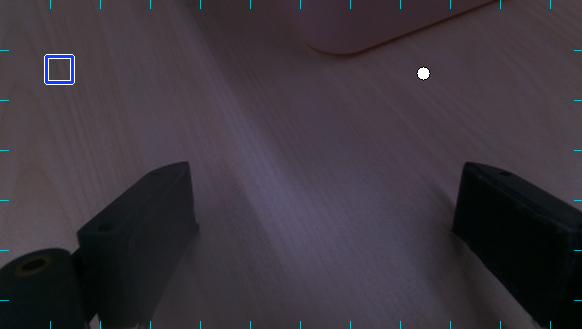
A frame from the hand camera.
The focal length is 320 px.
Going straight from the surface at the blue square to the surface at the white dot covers fifteen centimetres.
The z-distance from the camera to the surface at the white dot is thirteen centimetres.
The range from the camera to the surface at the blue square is fourteen centimetres.
